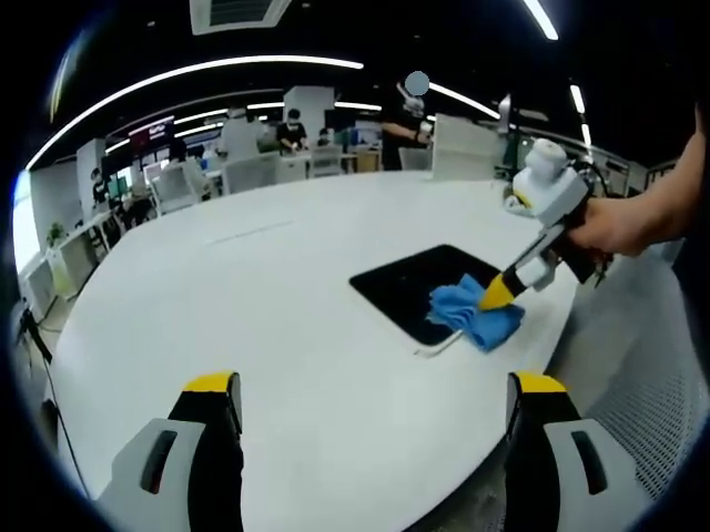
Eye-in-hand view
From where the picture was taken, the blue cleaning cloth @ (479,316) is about 24.8 centimeters away.
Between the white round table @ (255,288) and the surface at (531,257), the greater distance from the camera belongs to the white round table @ (255,288).
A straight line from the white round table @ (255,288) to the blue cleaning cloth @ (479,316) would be 30.4 centimeters long.
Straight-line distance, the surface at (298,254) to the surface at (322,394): 27.9 centimeters.
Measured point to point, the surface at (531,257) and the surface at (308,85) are 608.2 centimeters apart.
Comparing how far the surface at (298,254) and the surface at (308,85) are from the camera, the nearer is the surface at (298,254).
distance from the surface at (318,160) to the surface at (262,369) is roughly 327.8 centimeters
